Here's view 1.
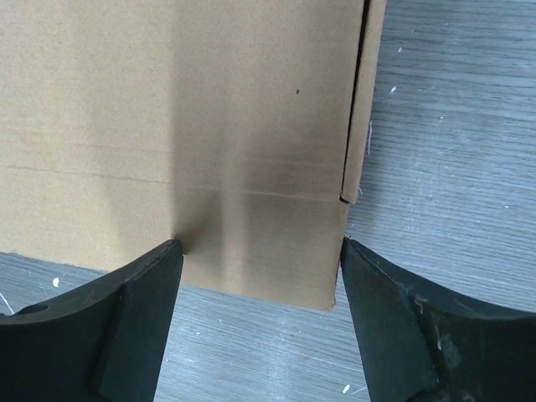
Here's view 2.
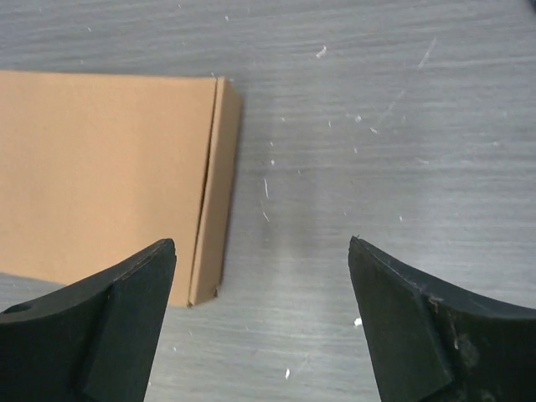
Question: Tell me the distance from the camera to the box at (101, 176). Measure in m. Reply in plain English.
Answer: The box at (101, 176) is at a depth of 0.271 m.

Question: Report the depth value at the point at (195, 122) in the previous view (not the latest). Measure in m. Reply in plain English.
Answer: Judging by eye, the point at (195, 122) in the previous view (not the latest) is 0.126 m from the camera.

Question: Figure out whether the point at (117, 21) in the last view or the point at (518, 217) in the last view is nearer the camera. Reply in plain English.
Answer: Looking at the point at (518, 217) in the last view and the point at (117, 21) in the last view, the camera sits closer to the point at (518, 217) in the last view.

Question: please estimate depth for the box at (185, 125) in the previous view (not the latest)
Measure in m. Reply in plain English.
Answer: The estimated depth of the box at (185, 125) in the previous view (not the latest) from the camera is 0.127 m.

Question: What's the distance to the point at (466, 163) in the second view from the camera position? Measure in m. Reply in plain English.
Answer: The point at (466, 163) in the second view lies at roughly 0.278 m from the camera.

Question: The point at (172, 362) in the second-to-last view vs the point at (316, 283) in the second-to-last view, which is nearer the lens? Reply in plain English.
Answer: Comparing the point at (172, 362) in the second-to-last view with the point at (316, 283) in the second-to-last view, the nearer to the camera is the point at (316, 283) in the second-to-last view.

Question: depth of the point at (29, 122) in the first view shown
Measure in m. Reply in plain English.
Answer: The point at (29, 122) in the first view shown is at a depth of 0.142 m.

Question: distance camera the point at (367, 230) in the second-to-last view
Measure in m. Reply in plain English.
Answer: Relative to the camera, the point at (367, 230) in the second-to-last view sits at a depth of 0.184 m.

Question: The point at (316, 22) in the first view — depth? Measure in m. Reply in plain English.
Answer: Looking through the camera, the point at (316, 22) in the first view is about 0.106 m away.

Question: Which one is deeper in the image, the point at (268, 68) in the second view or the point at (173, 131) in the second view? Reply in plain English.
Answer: Given the point at (173, 131) in the second view and the point at (268, 68) in the second view, the farther one from the lens is the point at (268, 68) in the second view.

